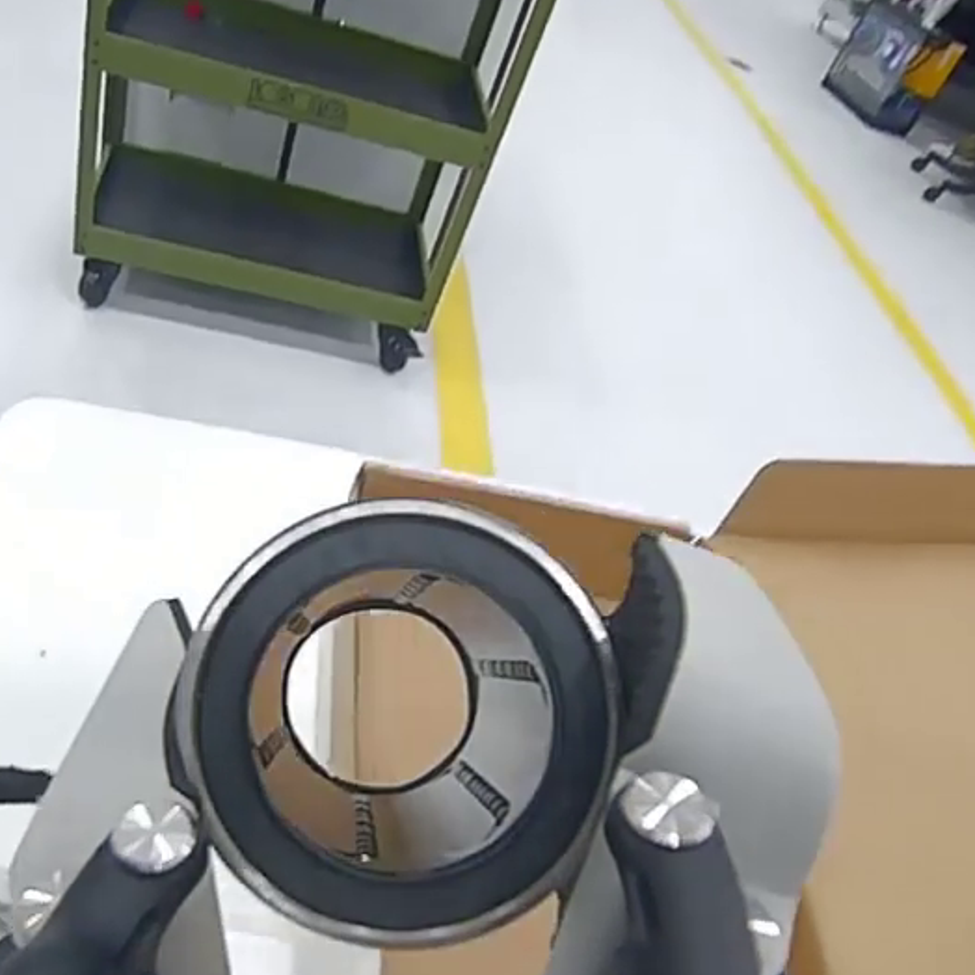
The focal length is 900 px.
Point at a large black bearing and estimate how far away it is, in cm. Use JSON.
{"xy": [462, 847], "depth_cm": 10.2}
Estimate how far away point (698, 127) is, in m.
3.075
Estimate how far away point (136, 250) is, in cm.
156.7
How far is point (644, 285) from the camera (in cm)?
222.5
